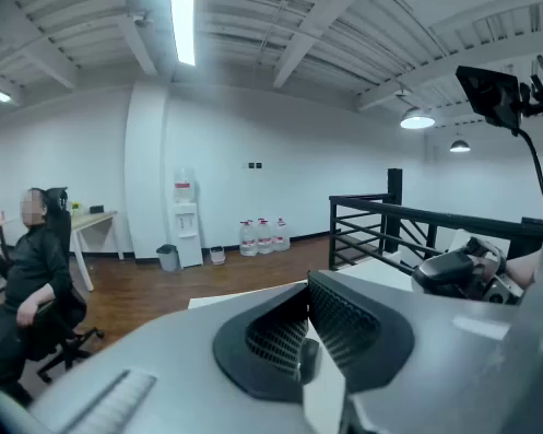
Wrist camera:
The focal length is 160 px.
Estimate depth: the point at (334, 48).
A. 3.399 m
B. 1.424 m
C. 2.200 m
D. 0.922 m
B
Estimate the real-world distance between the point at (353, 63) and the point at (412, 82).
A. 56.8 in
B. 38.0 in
B
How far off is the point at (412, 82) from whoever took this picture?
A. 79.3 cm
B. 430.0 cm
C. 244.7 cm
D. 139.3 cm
D
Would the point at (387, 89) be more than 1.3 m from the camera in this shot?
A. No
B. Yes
B
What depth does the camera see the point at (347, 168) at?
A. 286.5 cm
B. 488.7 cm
A
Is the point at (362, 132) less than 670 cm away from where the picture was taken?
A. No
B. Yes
B
